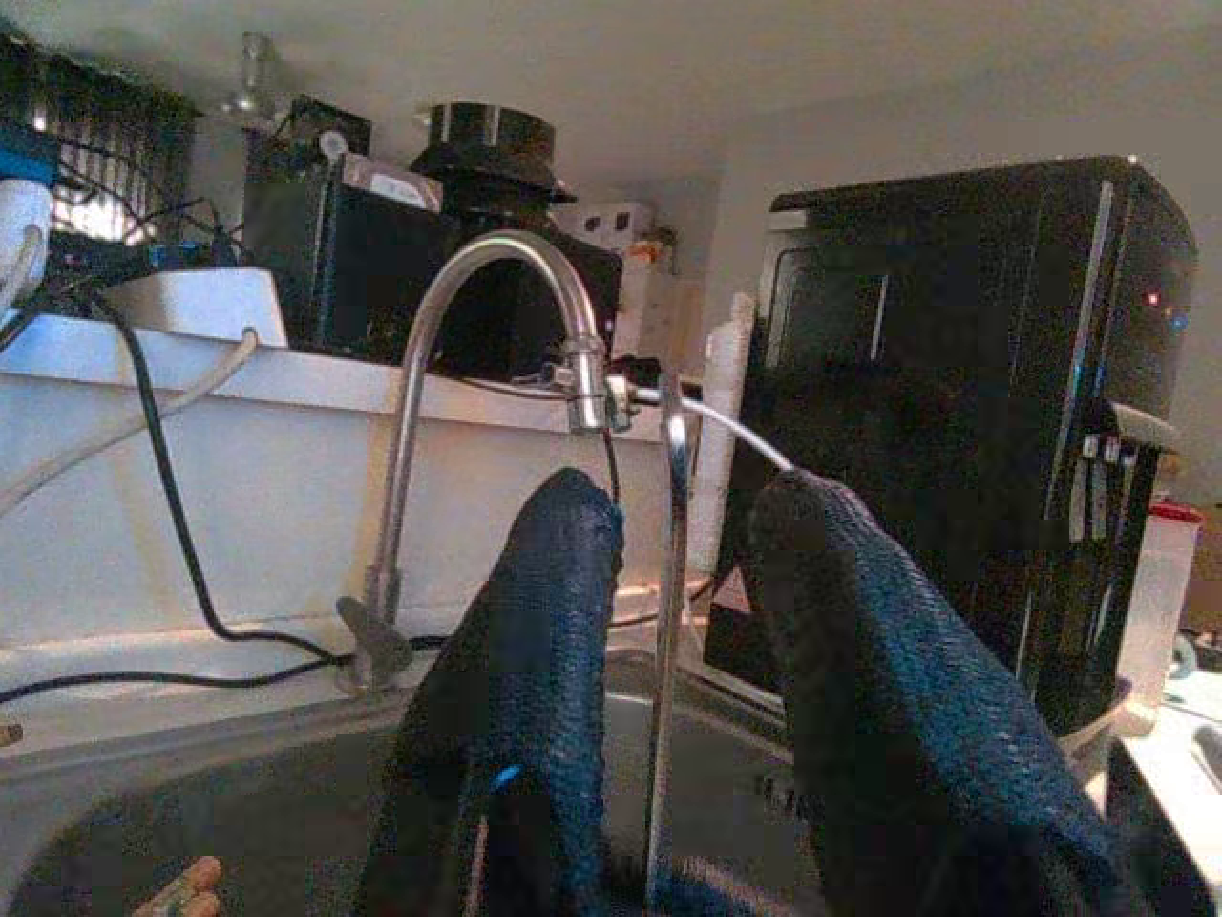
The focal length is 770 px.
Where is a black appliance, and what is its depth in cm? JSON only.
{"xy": [965, 344], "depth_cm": 56.9}
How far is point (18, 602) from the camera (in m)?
0.446
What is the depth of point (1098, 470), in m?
0.574
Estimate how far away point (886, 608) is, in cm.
6.9
